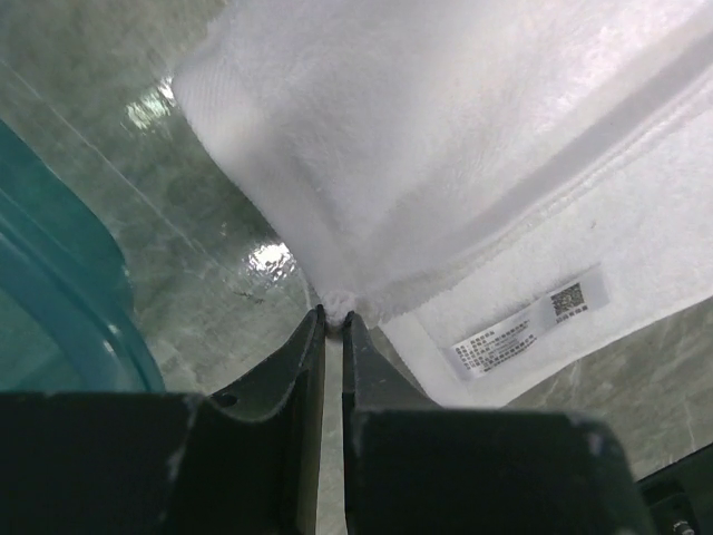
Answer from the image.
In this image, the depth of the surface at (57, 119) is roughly 15.5 cm.
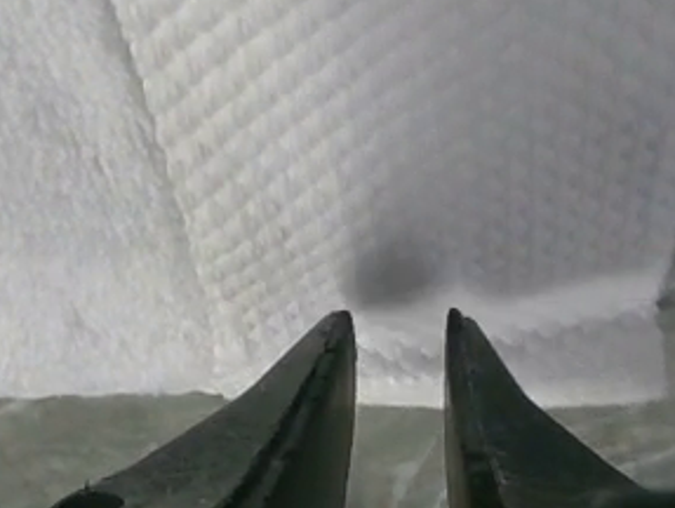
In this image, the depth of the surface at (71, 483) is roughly 22.5 cm.
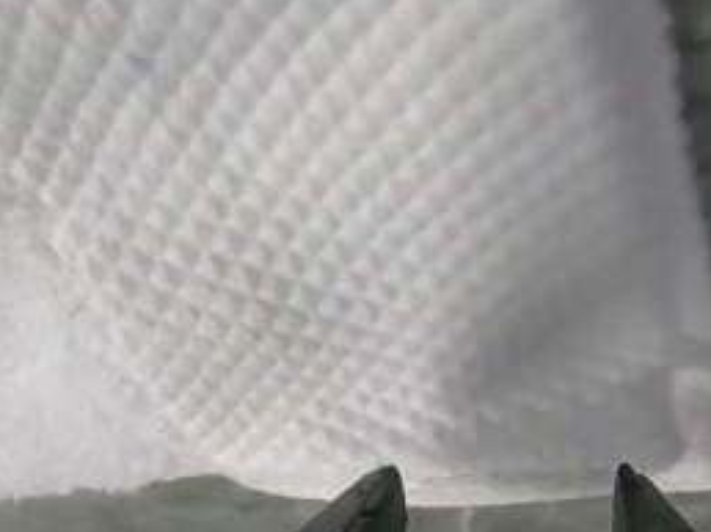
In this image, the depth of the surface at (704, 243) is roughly 14.1 cm.
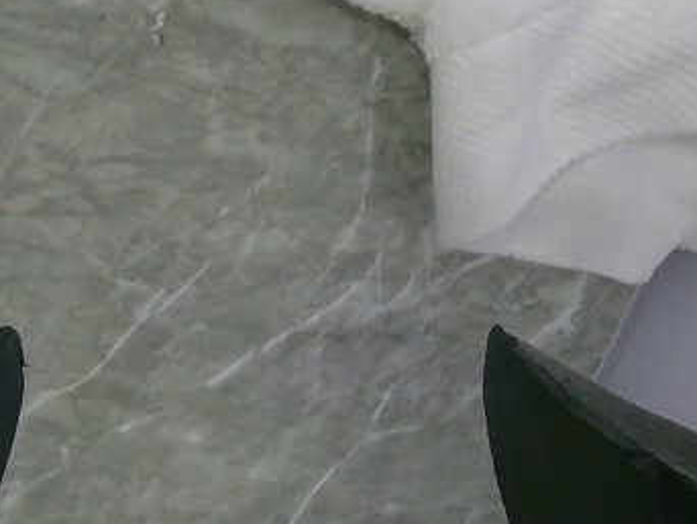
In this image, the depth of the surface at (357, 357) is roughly 37.3 cm.
